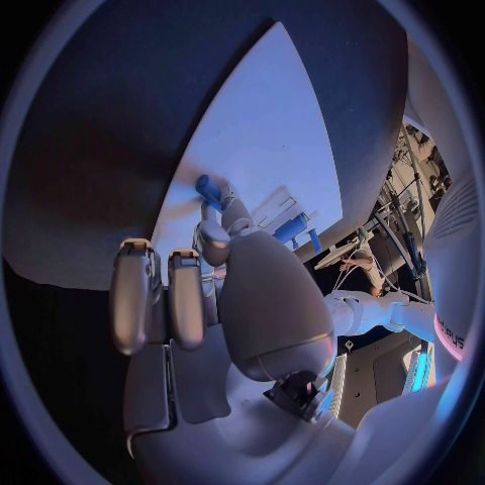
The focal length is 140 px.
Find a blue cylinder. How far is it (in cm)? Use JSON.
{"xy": [204, 186], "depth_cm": 10.7}
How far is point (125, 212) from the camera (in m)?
0.11
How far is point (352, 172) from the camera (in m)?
0.17
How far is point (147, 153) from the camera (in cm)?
7.8
